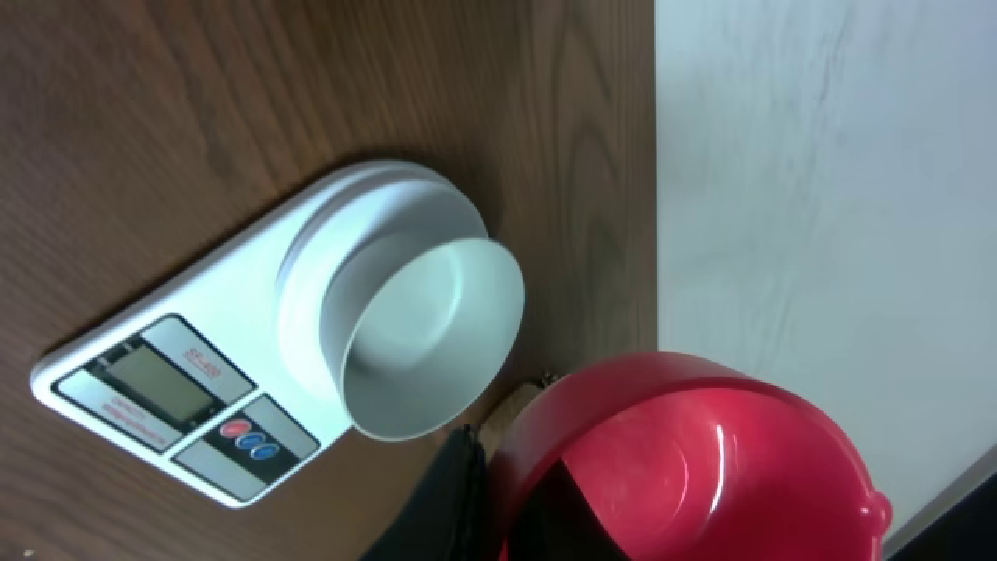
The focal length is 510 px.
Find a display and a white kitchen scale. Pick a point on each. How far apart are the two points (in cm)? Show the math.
Display: at (140, 371), depth ≈ 22.8 cm
White kitchen scale: at (334, 328), depth ≈ 23.7 cm
Difference across the image ≈ 8.8 cm
Depth difference = 23.7 - 22.8 = 0.9 cm
Distance = √(difference across the image² + depth difference²) = √(8.8² + 0.9²) = 8.8 cm
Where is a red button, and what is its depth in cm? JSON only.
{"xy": [237, 427], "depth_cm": 27.8}
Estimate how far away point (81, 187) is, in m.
0.20
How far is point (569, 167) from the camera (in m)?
0.42
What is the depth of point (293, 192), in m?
0.26
